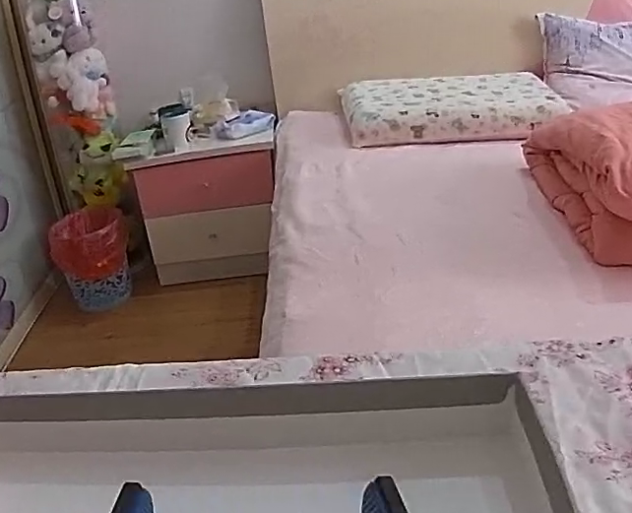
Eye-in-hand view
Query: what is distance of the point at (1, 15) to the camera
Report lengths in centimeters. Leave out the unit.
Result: 180.1
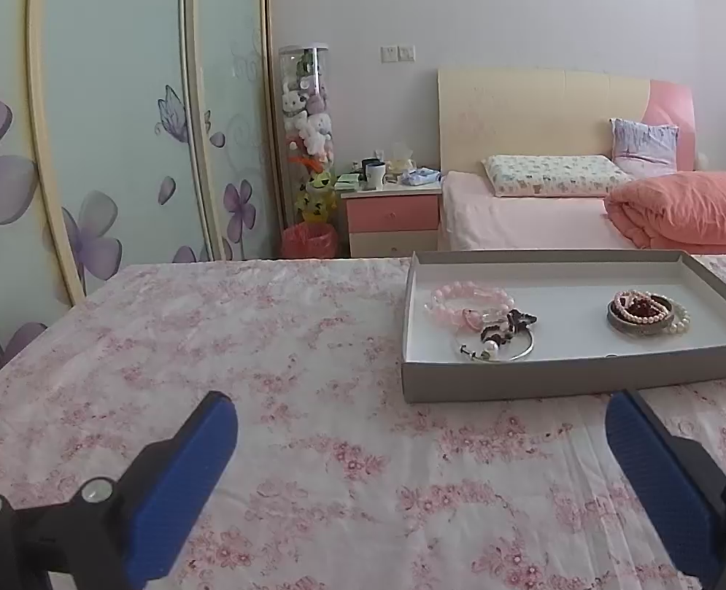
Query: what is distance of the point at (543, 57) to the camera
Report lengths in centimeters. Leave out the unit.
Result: 193.7
